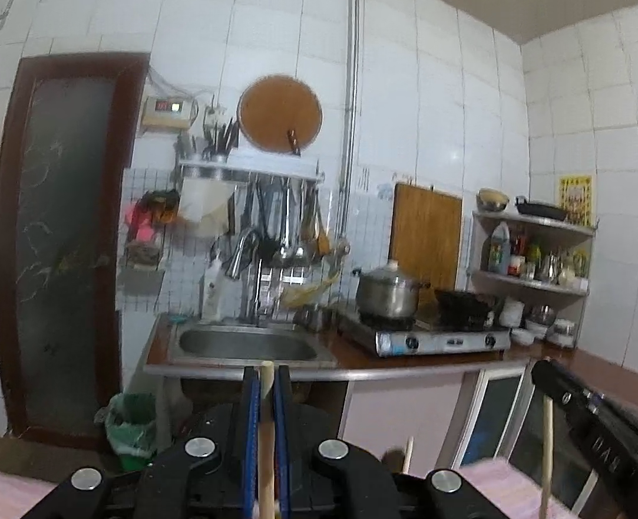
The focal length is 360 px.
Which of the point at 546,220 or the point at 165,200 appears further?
the point at 546,220

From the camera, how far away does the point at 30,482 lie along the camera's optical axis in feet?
1.053

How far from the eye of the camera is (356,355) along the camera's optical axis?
1209 mm

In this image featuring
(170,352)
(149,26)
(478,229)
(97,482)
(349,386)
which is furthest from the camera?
(478,229)

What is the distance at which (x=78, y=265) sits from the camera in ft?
4.223

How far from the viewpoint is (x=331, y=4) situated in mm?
1547

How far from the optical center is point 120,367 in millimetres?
1368

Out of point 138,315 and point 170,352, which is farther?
point 138,315

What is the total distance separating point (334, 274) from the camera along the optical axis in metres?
1.611

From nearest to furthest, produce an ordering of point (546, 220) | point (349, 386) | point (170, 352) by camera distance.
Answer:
point (170, 352), point (349, 386), point (546, 220)

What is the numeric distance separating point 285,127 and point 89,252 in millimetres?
990

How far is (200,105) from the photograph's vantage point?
1378 mm

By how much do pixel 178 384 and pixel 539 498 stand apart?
102.9 centimetres

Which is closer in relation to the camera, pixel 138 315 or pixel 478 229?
pixel 138 315

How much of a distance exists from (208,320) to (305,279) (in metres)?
0.444

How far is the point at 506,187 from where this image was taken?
201.0 centimetres

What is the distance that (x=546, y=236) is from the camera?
5.894ft

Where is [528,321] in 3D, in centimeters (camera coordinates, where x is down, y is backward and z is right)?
(32.5, -183.2, 122.0)

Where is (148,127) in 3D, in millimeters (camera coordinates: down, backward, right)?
(-562, -1320, -681)

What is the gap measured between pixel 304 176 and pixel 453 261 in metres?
0.924

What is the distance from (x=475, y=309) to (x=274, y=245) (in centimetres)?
87.4

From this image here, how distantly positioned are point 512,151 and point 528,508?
2124 millimetres

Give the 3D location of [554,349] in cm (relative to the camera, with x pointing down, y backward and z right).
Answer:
(43.0, -158.1, 125.9)
